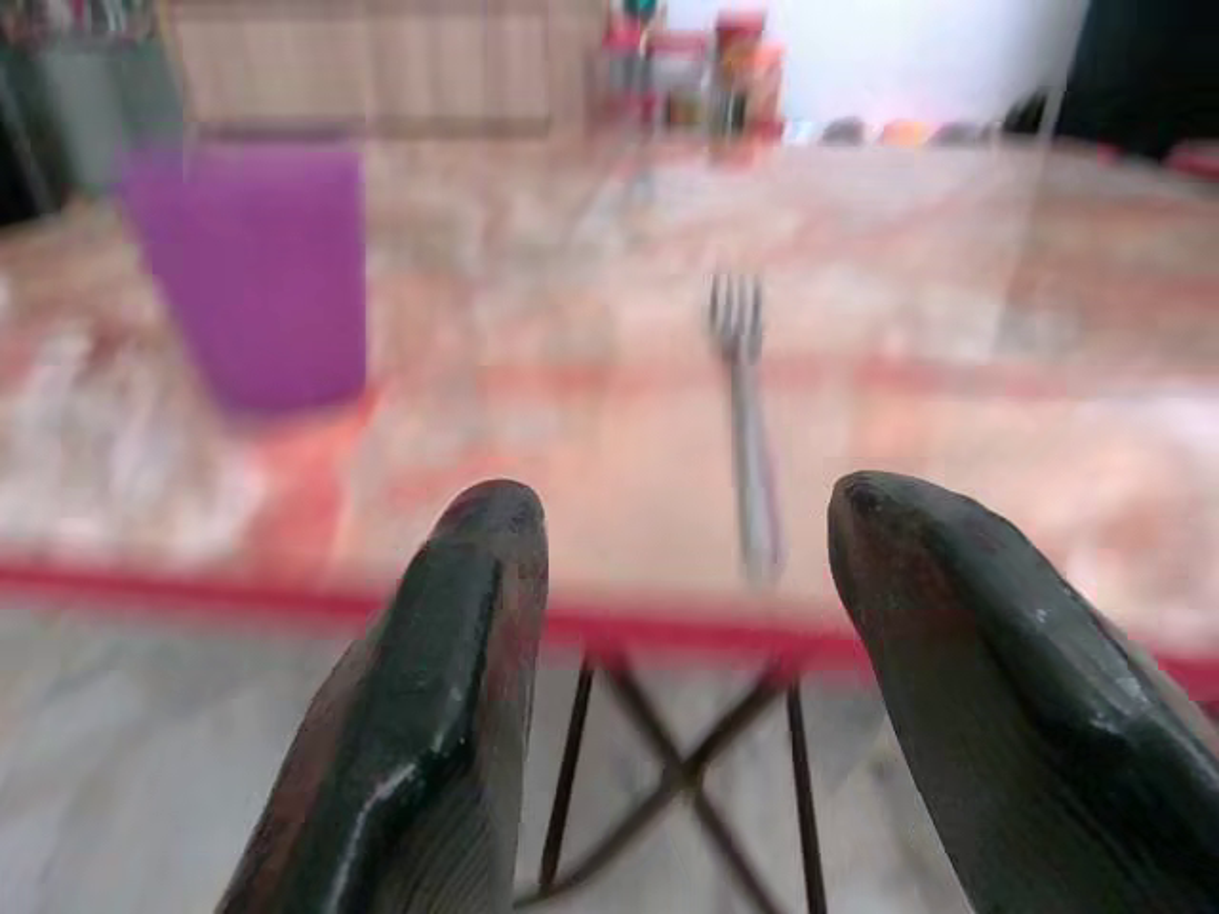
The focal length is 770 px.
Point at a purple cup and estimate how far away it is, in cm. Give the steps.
Position in the image: (250, 265)
Opposite edges: (157, 282), (364, 278)
Span in pixels = √((364 − 157)² + (282 − 278)²) = 207 px
Actual span ≈ 6.2 cm
Distance = focal length × actual span ÷ span in pixels = 770 × 6.2 ÷ 207 = 23.1 cm
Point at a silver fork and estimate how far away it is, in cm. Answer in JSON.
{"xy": [747, 427], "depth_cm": 24.7}
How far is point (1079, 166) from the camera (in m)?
0.70
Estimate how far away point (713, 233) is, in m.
0.47
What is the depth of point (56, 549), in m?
0.19
